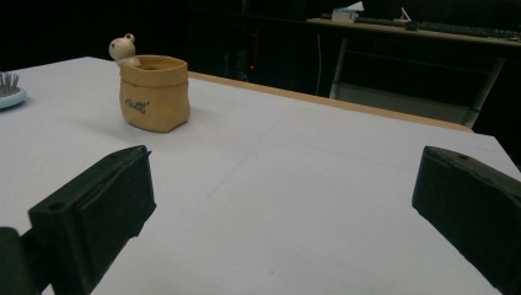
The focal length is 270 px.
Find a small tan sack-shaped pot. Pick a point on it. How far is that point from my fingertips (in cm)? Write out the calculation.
Where the fingertips would meet: at (281, 162), depth ≈ 11.2 cm
Small tan sack-shaped pot: at (154, 103), depth ≈ 30.4 cm
Forward = object depth − fingertip depth = 30.4 − 11.2 = 19.2 cm
Right of the fingertips ≈ -13.0 cm
Down from the fingertips ≈ -5.6 cm
Total distance = √(forward² + right² + down²) = √(19.2² + (-13.0)² + (-5.6)²) = 23.9 cm
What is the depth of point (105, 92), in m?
0.43
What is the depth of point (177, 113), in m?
0.33
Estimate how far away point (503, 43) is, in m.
0.91
